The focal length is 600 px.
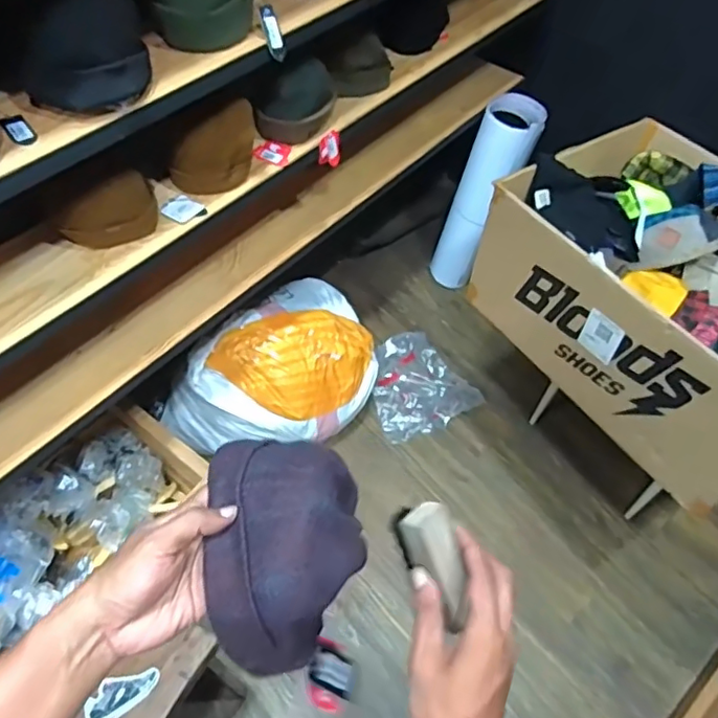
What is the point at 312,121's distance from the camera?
109.0 centimetres

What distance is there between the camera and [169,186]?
40.54 inches

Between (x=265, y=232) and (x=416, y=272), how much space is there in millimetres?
932

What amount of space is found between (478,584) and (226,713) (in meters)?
1.126

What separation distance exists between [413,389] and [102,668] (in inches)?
55.87

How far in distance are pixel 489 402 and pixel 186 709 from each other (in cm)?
108.5

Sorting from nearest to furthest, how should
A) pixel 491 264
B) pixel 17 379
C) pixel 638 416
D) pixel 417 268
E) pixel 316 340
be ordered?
pixel 17 379 → pixel 638 416 → pixel 491 264 → pixel 316 340 → pixel 417 268

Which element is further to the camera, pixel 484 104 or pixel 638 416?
pixel 484 104

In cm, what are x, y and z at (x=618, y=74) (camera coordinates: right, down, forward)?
(65.8, -72.2, 153.4)

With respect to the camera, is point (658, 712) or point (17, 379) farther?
point (658, 712)

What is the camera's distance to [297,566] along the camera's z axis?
435 millimetres

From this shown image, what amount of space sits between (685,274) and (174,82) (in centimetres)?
102.0

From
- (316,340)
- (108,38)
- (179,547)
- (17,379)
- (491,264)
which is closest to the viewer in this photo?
(179,547)

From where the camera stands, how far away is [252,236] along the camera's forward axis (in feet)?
4.214

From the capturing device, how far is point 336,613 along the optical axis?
1441 millimetres

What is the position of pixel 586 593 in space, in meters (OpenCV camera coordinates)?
(0.566, 0.584, 1.500)

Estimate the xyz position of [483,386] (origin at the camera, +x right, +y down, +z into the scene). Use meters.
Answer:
(0.364, 0.081, 1.773)

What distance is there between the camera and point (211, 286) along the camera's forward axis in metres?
1.206

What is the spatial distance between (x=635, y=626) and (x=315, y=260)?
1353 millimetres

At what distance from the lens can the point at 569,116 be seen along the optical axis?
1.651 meters

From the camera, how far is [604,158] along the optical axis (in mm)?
1303

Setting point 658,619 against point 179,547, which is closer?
point 179,547

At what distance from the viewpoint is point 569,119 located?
1.652m
